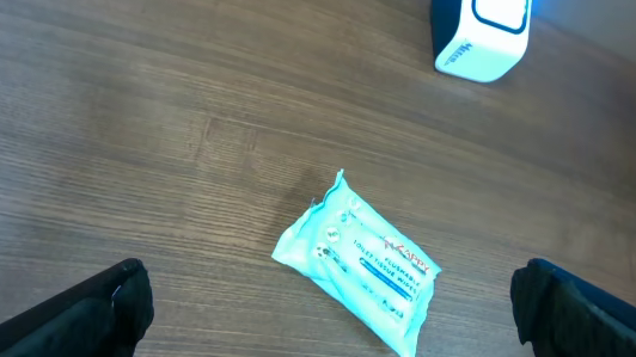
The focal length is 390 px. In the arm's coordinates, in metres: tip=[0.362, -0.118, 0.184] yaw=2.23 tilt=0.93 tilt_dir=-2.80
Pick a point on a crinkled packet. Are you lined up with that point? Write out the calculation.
Crinkled packet: at (341, 244)
Going straight down, the gripper lands at: (222, 299)
Gap right in the picture ≈ 0.075 m
Gap up in the picture ≈ 0.038 m
Picture right, in the arm's axes = (cos(yaw), sin(yaw)) = (cos(2.23), sin(2.23)) = (-0.612, 0.790)
Picture up, in the arm's axes = (-sin(yaw), cos(yaw)) = (-0.790, -0.612)
Move = gap right × picture right + gap up × picture up = 0.075 × (-0.612, 0.790) + 0.038 × (-0.790, -0.612) = (-0.076, 0.036) m
Target = tip + move = (0.362, -0.118) + (-0.076, 0.036) = (0.286, -0.082) m
Distance to move = √((-0.076)² + 0.036²) = 0.084 m
Lined up (within 0.02 m)? 0.084 ≥ 0.02, so no
